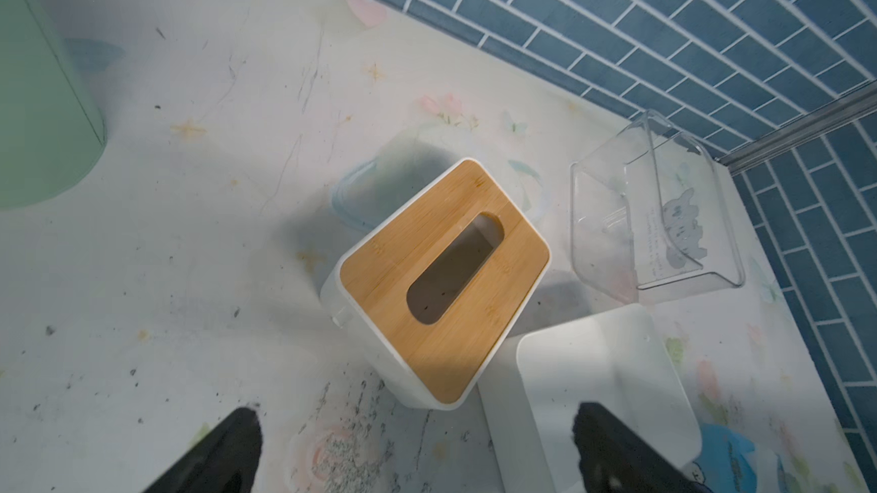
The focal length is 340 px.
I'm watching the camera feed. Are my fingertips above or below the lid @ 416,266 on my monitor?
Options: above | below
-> below
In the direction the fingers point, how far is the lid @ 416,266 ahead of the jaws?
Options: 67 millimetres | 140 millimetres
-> 140 millimetres
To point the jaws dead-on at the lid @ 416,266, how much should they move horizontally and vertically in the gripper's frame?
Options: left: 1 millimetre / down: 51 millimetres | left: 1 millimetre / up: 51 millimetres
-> left: 1 millimetre / down: 51 millimetres
